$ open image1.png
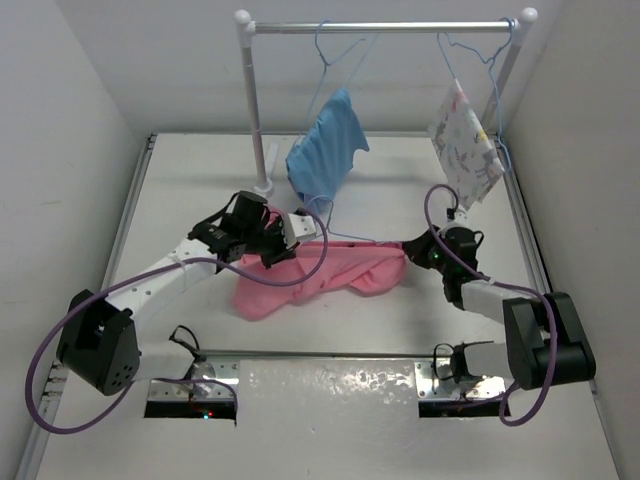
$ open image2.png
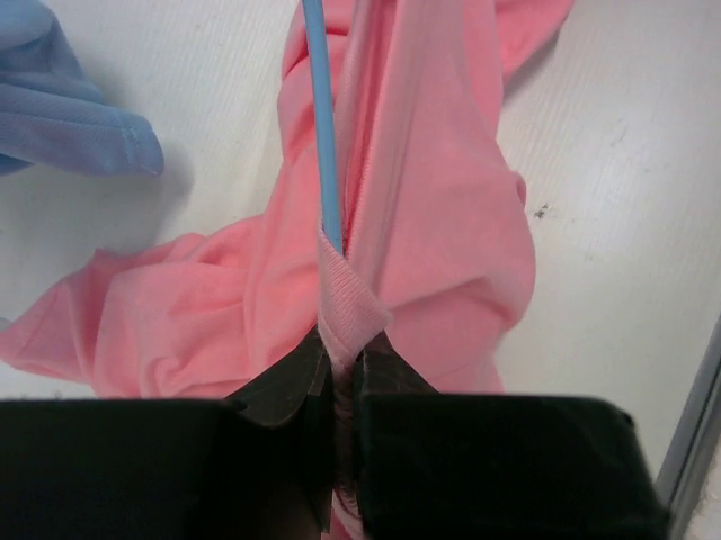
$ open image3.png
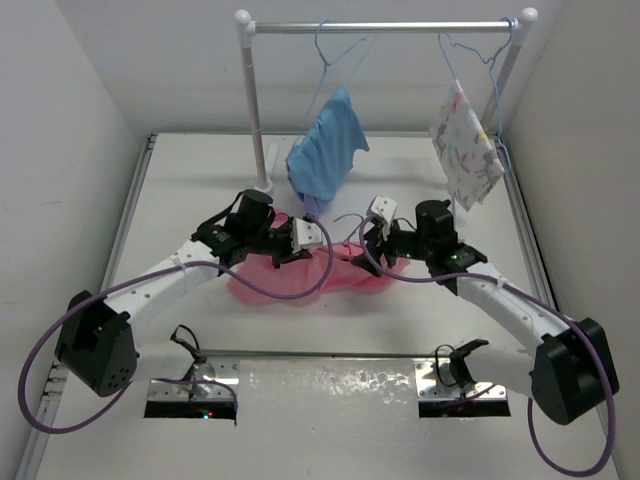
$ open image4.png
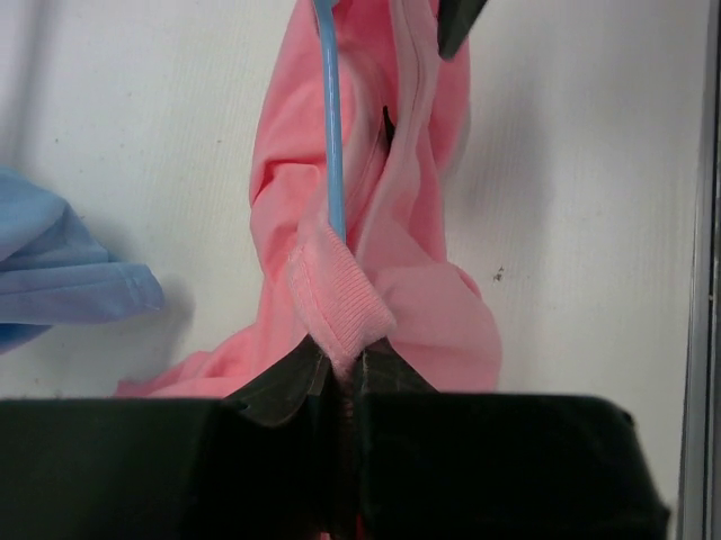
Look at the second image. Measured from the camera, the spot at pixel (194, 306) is 23.9 centimeters away.
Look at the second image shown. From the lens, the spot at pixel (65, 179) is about 29.2 centimeters away.
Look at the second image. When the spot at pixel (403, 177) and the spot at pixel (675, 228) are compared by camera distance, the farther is the spot at pixel (675, 228).
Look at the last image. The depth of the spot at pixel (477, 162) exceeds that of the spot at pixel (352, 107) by 15.2 centimeters.
